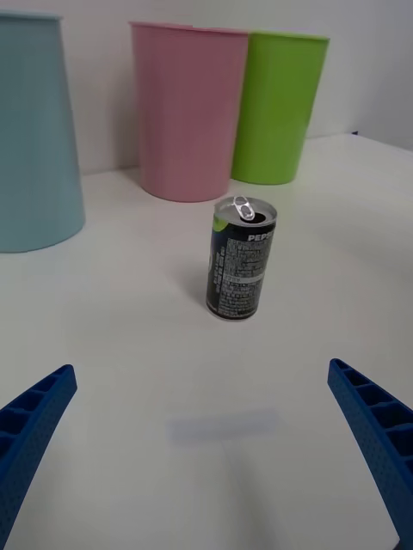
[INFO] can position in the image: (242, 259)
